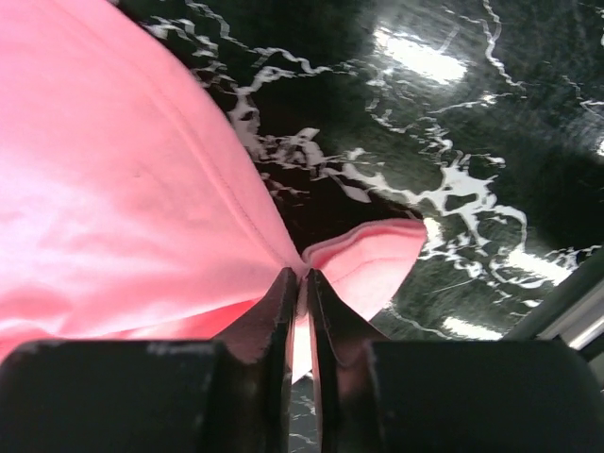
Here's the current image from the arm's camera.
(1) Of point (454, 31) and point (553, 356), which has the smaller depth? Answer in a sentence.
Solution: In the comparison between point (454, 31) and point (553, 356), the closer to the camera is point (553, 356).
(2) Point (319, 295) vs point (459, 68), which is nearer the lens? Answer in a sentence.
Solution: Comparing how far point (319, 295) and point (459, 68) are from the camera, the nearer is point (319, 295).
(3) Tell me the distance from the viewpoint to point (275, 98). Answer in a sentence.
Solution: The distance from the camera to point (275, 98) is 176 millimetres.
